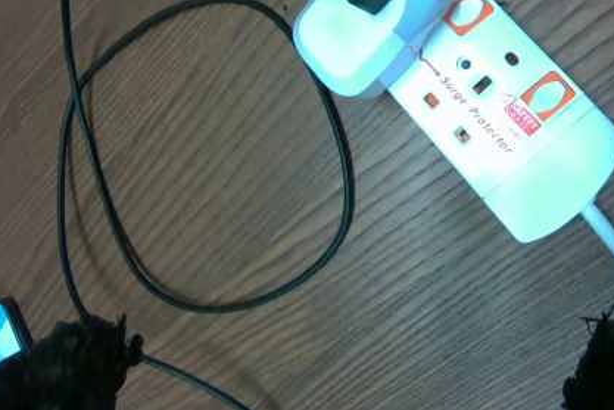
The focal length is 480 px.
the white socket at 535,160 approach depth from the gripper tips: 0.127 meters
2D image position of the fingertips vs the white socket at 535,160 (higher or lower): lower
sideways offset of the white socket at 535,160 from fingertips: right: 0.079 meters
